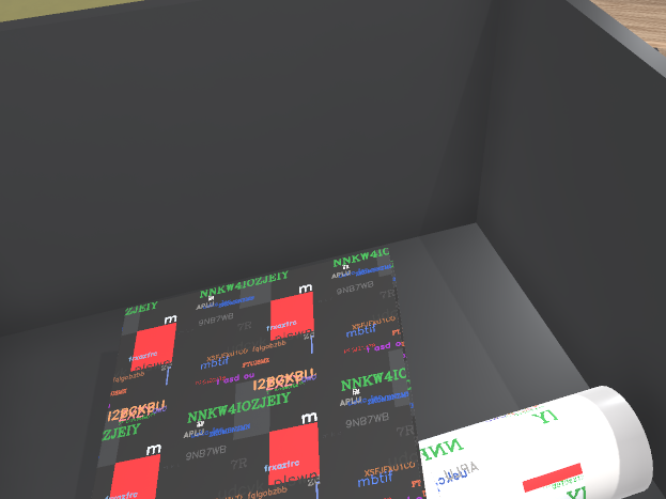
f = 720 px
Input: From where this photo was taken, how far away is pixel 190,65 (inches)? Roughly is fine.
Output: 17
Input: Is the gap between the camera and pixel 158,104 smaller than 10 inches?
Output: No.
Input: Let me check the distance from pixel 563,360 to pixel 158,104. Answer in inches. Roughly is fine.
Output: 12
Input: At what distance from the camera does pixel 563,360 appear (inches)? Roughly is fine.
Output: 19
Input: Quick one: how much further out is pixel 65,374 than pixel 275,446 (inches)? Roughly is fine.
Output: 5
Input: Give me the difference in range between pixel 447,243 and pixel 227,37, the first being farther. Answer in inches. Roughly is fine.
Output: 6
